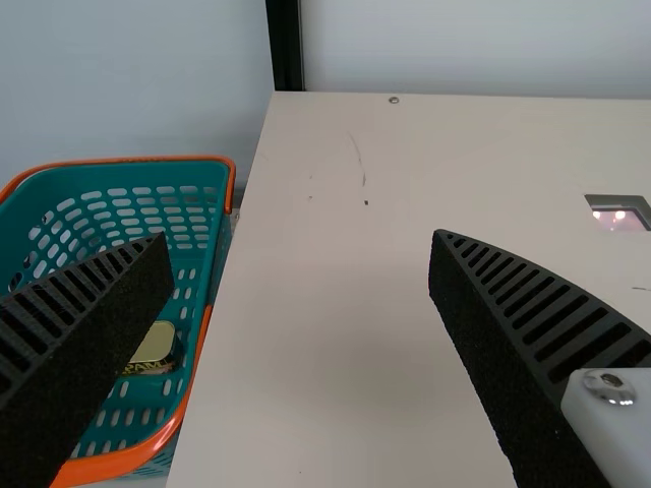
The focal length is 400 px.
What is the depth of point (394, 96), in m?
0.55
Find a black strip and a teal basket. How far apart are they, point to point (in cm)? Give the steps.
Black strip: pixel (290, 25), depth ≈ 49.9 cm
Teal basket: pixel (71, 212), depth ≈ 55.0 cm
Offset in the image plane ≈ 38.9 cm
Depth offset = 55.0 - 49.9 = 5.1 cm
Distance = √(offset in the image plane² + depth offset²) = √(38.9² + 5.1²) = 39.2 cm
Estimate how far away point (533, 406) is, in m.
0.07
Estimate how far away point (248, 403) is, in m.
0.28
